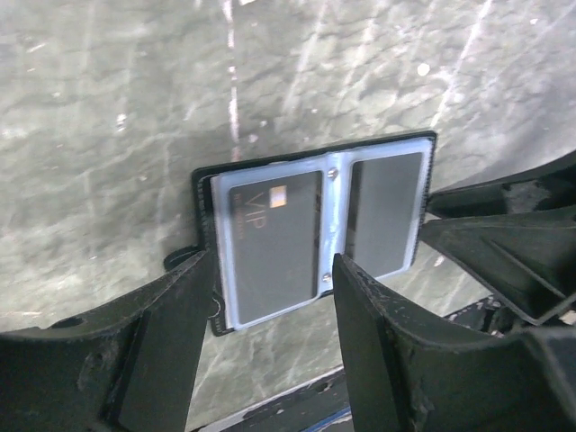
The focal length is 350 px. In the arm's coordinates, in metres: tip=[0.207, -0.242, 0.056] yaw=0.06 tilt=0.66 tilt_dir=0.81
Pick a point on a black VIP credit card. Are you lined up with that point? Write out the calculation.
Black VIP credit card: at (274, 220)
Spot straight below the gripper: (252, 226)
Offset right in the picture ≈ 0.012 m
Offset up in the picture ≈ 0.000 m
Picture right, in the arm's axes = (cos(yaw), sin(yaw)) = (cos(0.06), sin(0.06)) = (0.998, 0.060)
Picture up, in the arm's axes = (-sin(yaw), cos(yaw)) = (-0.060, 0.998)
Move = offset right * picture right + offset up * picture up = 0.012 * (0.998, 0.060) + 0.000 * (-0.060, 0.998) = (0.012, 0.001) m
Target = tip + move = (0.207, -0.242) + (0.012, 0.001) = (0.219, -0.241) m
Length of the move = sqrt(0.012^2 + 0.001^2) = 0.012 m
Lined up (within 0.02 m)? 0.012 < 0.02, so yes
